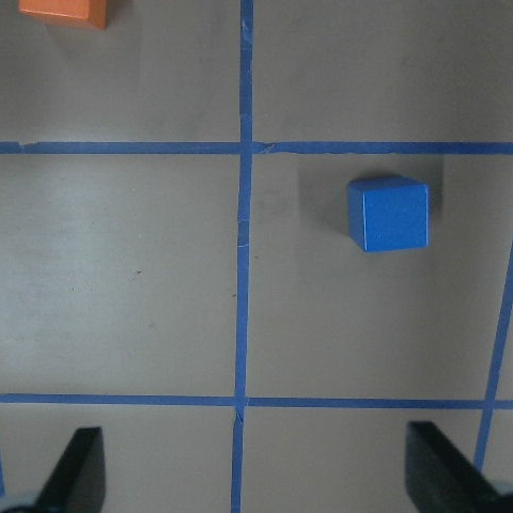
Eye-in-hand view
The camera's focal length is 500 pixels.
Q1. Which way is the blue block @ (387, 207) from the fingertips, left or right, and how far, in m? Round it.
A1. right by 0.12

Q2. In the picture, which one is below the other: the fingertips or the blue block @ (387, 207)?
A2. the fingertips

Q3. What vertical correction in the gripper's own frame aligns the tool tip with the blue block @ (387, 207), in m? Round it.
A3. up by 0.07

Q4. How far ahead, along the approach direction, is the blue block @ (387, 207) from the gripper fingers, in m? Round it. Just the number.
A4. 0.22

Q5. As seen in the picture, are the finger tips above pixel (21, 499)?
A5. yes

